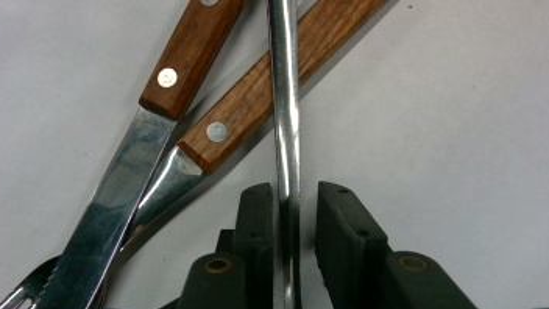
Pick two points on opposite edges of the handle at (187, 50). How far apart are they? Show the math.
True size: about 1.3 cm
Edges: (169, 41), (210, 63)
Size in pixels = sqrt((210 - 169)^2 + (63 - 41)^2) = 47 px
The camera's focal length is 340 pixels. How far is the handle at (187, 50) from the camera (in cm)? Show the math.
Distance from the camera = focal length * true size / size in pixels = 340 * 1.3 / 47 = 9.4 cm
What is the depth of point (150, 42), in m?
0.11
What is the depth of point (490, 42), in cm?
12.0
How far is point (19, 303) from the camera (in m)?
0.10
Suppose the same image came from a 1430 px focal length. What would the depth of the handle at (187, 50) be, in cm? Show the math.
Distance from the camera = focal length * true size / size in pixels = 1430 * 1.3 / 47 = 39.6 cm
